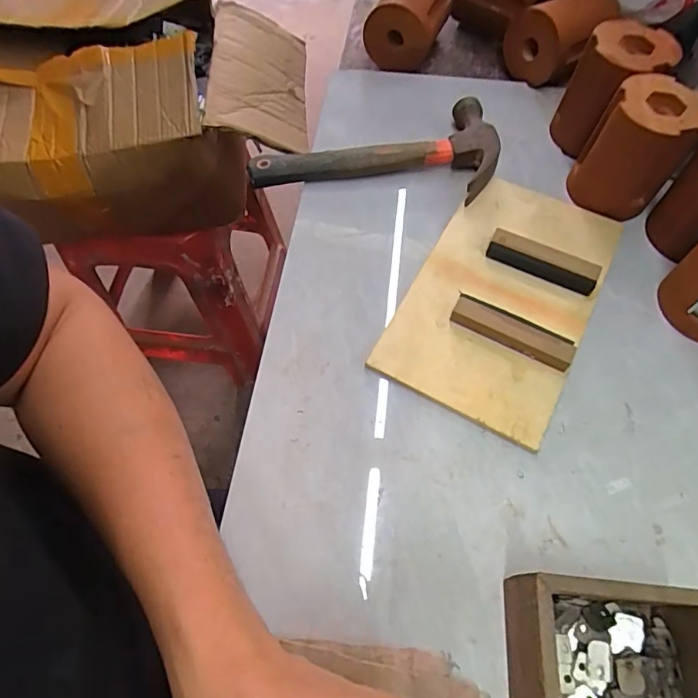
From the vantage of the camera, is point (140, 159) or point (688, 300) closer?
point (688, 300)

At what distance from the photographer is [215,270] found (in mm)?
856

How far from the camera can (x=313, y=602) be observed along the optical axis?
33.4 centimetres

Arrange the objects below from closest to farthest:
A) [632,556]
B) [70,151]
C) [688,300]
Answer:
1. [632,556]
2. [688,300]
3. [70,151]

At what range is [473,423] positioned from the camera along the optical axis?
0.389m

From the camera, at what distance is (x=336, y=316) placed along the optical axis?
1.419 feet

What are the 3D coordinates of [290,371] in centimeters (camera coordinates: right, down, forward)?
(-4.9, 1.8, 41.2)

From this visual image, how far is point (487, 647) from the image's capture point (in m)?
0.326

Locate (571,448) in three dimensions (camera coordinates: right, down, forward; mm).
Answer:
(166, 74, 382)

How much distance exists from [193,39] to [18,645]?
0.694m

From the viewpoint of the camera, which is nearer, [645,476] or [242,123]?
[645,476]

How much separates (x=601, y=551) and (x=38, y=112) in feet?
2.658

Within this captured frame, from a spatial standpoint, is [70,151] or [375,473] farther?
[70,151]

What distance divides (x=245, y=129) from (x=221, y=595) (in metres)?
0.596

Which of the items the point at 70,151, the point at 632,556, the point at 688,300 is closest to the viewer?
the point at 632,556

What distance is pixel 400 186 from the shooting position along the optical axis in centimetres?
50.4

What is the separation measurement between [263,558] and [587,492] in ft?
0.773

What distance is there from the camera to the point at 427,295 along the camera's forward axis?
1.418 feet

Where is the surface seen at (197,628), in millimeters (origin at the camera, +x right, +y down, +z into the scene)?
(-64, 117, 210)

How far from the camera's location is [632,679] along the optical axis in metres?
0.299

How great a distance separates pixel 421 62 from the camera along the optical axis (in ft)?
1.961

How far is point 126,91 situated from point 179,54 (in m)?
0.084

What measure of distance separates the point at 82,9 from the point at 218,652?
39.25 inches
